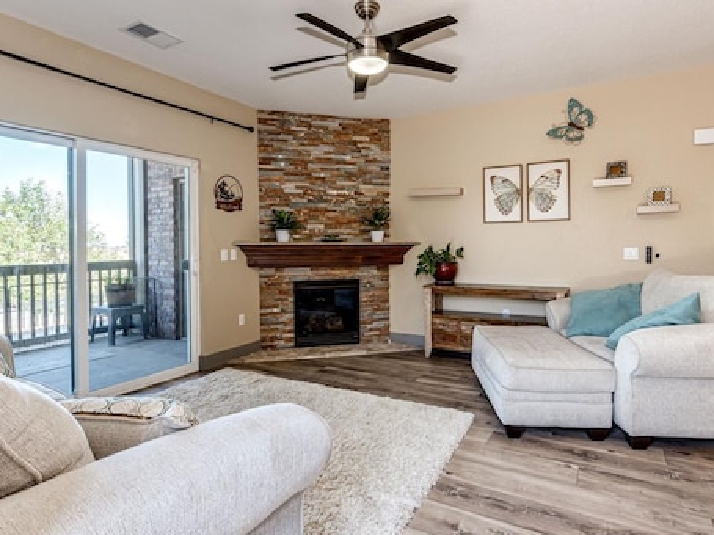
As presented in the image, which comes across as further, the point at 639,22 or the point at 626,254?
the point at 626,254

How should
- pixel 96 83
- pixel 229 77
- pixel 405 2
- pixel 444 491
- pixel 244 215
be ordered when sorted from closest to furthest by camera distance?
pixel 444 491
pixel 405 2
pixel 96 83
pixel 229 77
pixel 244 215

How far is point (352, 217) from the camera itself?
4980 mm

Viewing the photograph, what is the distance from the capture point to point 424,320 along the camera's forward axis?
4611 mm

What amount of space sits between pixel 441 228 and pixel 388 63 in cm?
252

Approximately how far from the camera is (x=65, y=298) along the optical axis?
3151 millimetres

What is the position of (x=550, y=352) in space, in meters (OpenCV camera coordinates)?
(1.22, 0.53, 2.67)

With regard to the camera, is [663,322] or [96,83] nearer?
[663,322]

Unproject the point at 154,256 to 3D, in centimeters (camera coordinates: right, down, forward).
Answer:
(-181, -10, 374)

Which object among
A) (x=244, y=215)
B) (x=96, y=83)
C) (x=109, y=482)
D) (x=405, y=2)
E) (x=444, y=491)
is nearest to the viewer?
(x=109, y=482)

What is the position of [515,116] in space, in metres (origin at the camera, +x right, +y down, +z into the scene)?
(1.64, -1.56, 4.31)

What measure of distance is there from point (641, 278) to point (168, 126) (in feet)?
14.9

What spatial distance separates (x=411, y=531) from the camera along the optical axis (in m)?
1.74

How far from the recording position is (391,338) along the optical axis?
16.6ft

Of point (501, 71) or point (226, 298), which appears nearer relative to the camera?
point (501, 71)

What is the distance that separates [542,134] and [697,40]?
1338 mm

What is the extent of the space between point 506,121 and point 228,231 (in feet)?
10.3

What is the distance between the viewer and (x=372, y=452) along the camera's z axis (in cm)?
236

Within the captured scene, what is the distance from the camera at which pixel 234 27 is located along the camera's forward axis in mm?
2858

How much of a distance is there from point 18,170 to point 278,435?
301 cm

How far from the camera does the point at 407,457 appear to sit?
2.32 metres

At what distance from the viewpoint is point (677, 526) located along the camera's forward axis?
1754 millimetres

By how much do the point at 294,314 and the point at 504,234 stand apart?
8.17ft
